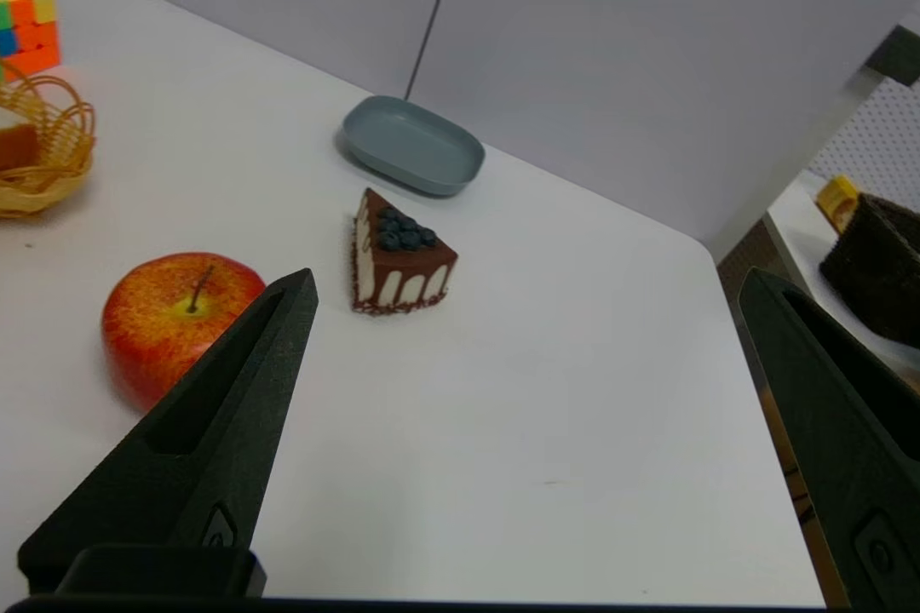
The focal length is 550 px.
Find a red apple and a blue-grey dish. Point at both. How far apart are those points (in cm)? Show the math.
Red apple: at (171, 316), depth ≈ 24.5 cm
Blue-grey dish: at (412, 144), depth ≈ 56.0 cm
Gap across the image ≈ 18.5 cm
Depth gap = 56.0 - 24.5 = 31.5 cm
Straight-line distance = sqrt(gap across the image^2 + depth gap^2) = sqrt(18.5^2 + 31.5^2) = 36.5 cm
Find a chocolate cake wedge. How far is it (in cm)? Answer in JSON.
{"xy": [395, 254], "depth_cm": 36.7}
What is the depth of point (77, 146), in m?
0.33
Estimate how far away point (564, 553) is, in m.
0.31
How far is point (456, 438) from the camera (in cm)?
33.9
